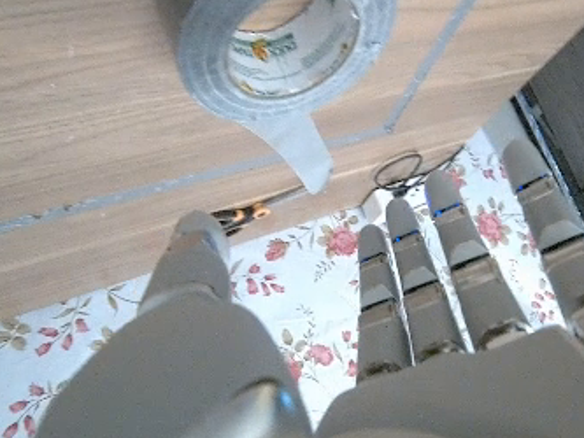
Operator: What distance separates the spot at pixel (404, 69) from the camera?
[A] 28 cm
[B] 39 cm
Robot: [B] 39 cm
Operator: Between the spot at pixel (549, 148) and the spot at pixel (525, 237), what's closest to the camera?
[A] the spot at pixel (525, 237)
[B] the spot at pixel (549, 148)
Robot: [A] the spot at pixel (525, 237)
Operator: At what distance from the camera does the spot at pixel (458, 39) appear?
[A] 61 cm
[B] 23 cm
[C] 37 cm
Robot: [C] 37 cm
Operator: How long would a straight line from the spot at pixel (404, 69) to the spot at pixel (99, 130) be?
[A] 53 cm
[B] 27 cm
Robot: [B] 27 cm
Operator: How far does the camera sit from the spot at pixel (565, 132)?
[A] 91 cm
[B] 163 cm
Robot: [B] 163 cm
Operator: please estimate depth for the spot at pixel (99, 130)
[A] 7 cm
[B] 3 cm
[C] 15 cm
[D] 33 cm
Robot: [D] 33 cm
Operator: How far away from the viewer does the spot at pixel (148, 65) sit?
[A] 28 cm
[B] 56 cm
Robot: [A] 28 cm
